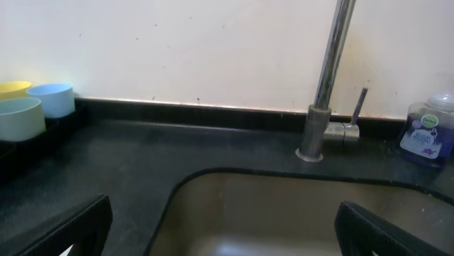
Is the chrome faucet pipe to your left, gripper-wise? Write 1 for yes and 0 for no. -> 0
Is the steel sink basin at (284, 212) to your left, gripper-wise? Write 1 for yes and 0 for no. -> 0
Is the pale green plastic cup to your left, gripper-wise? Write 1 for yes and 0 for no. -> 1
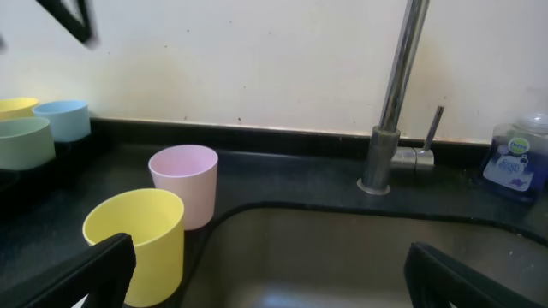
Is the chrome tap to your left, gripper-wise? Write 1 for yes and 0 for no. -> 0
